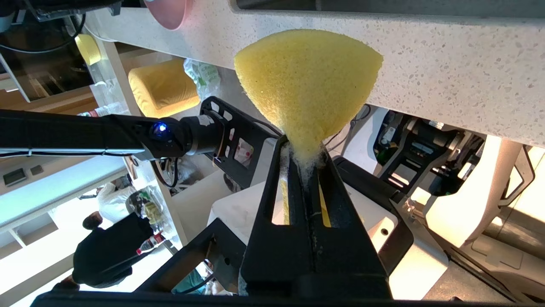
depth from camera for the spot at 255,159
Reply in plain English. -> That's 58.5 cm.
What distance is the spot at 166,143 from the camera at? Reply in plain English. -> That's 54.4 cm.
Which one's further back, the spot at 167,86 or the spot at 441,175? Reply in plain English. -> The spot at 167,86, it's more distant.
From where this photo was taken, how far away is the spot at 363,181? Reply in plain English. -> 53.1 cm or so.
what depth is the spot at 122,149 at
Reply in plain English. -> Maybe 48.1 cm.
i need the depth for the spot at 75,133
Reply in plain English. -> Depth: 42.7 cm.
